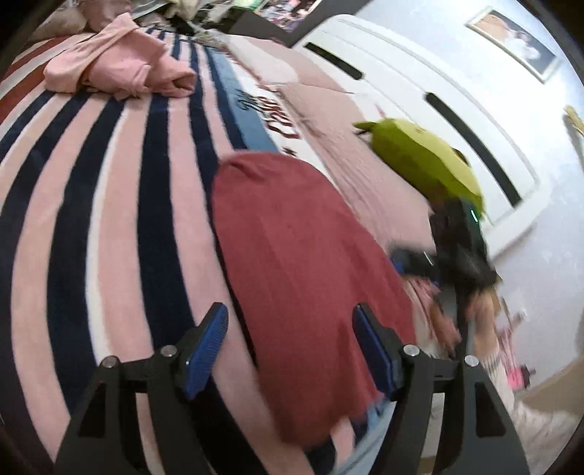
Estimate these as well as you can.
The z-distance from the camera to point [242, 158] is 246 millimetres.
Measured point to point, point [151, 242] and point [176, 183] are 75 millimetres apart.
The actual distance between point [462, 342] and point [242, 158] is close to 360 millimetres.
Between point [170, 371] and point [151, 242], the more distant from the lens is point [151, 242].
